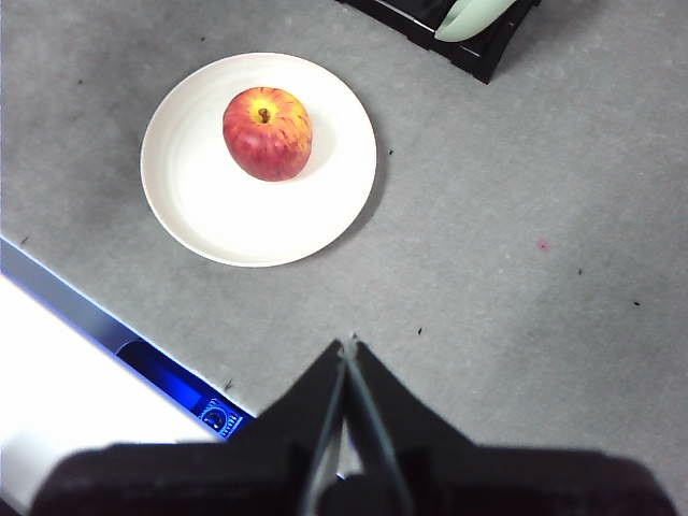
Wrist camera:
Q: Find an apple and give the pixel. Not visible? Then just say "can't see it".
A: (267, 132)
Q: Calculate the distance from point (426, 425) to point (477, 329). Use a full sentence.
A: The real-world distance between point (426, 425) and point (477, 329) is approximately 13.6 in.
Q: what is distance between point (303, 101) and point (216, 333)
Use a full sentence.
A: A string stretched from point (303, 101) to point (216, 333) would measure 8.8 in.
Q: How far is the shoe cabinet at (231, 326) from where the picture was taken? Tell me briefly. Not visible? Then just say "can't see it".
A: can't see it
